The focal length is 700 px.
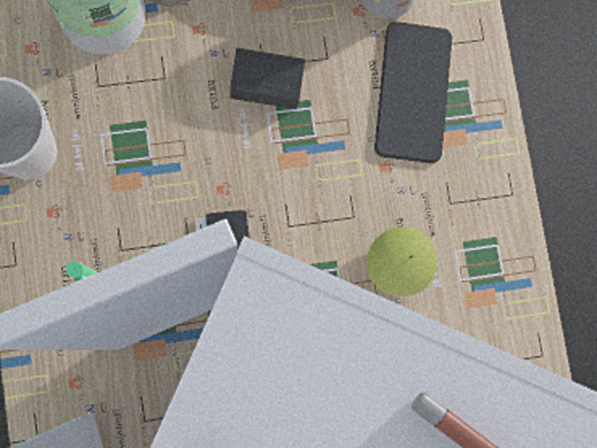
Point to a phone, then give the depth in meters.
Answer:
(413, 92), 0.753 meters

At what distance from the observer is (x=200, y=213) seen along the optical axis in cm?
71.6

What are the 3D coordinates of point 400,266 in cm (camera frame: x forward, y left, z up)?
(66.3, -9.6, -4.1)

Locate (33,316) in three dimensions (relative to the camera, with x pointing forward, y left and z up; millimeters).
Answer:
(322, 123, -43)

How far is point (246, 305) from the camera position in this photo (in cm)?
33.2

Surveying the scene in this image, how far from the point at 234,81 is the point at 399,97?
173 mm

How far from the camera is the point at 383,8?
0.748 metres

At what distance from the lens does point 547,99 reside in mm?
1613

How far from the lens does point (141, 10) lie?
719 mm

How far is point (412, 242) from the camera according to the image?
669 millimetres

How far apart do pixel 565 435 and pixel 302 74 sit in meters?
0.479

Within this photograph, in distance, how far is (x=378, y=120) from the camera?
0.745 m

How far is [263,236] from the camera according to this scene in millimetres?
719
